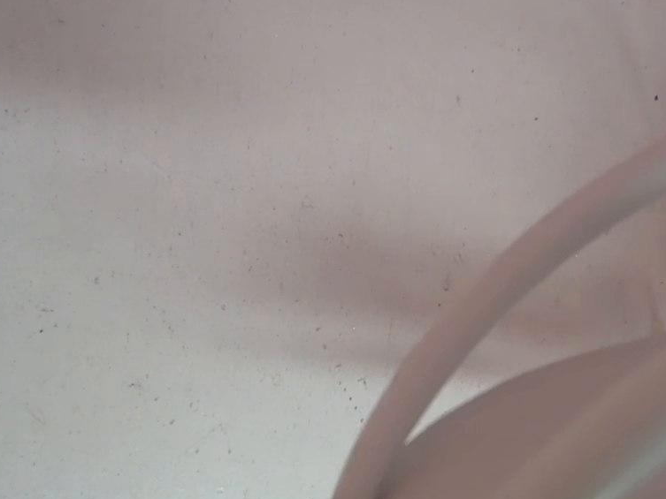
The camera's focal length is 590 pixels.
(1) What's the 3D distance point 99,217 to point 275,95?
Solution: 0.067 metres.
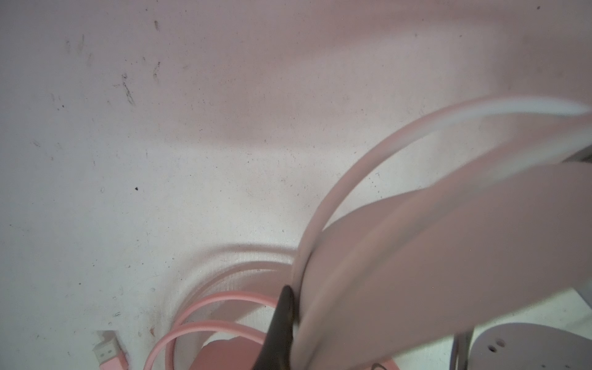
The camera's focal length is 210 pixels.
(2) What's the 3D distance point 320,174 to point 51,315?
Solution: 0.274 metres.
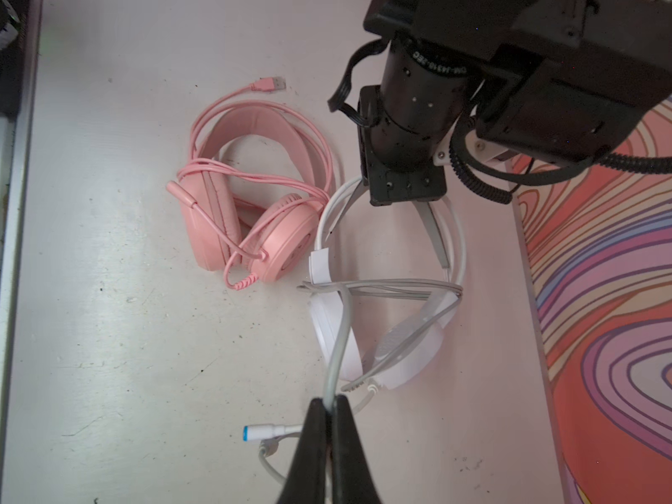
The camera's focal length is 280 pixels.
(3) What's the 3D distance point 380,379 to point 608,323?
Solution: 0.402 metres.
